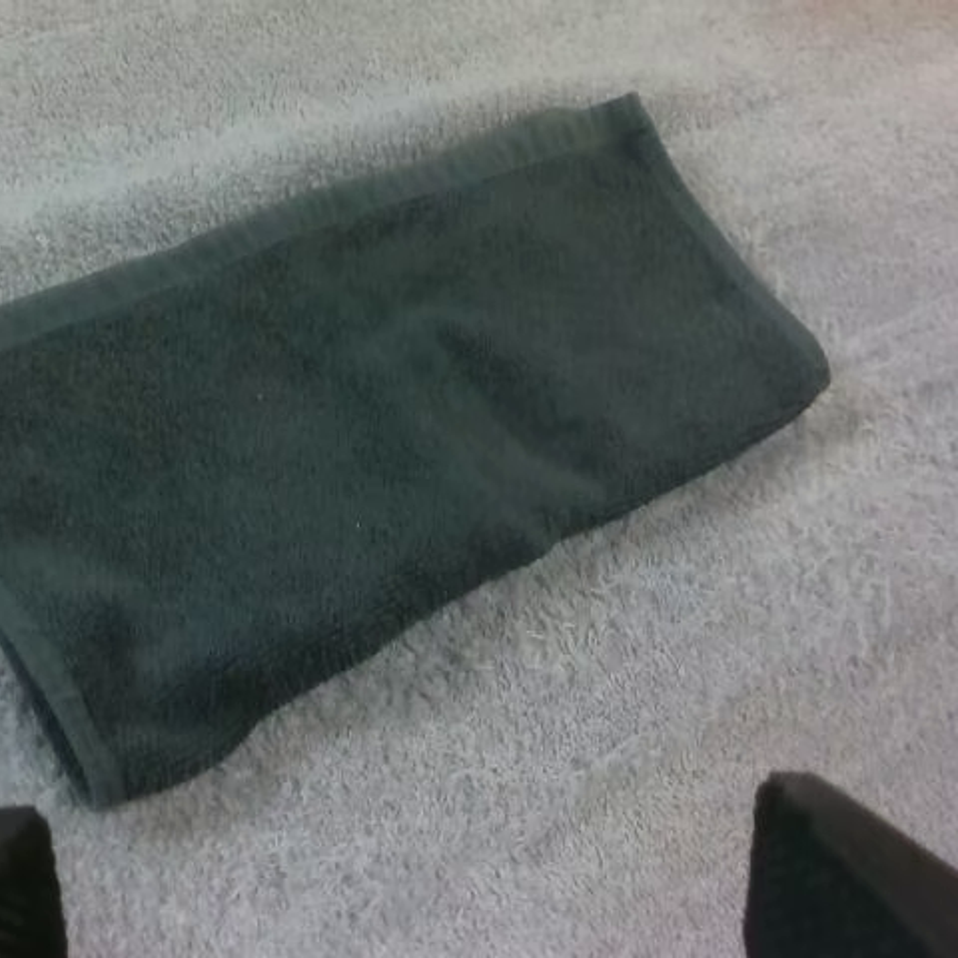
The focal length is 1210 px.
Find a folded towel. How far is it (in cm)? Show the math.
Location: (338, 430)
Edges: (245, 219), (465, 592)
Size in pixels = sqrt((465 - 245)^2 + (592 - 219)^2) = 433 px
Real size ≈ 13.0 cm
Depth = focal length * real size / size in pixels = 1210 * 13.0 / 433 = 36.3 cm
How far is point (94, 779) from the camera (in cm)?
29.4
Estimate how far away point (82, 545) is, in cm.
31.4
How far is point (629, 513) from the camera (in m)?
0.371
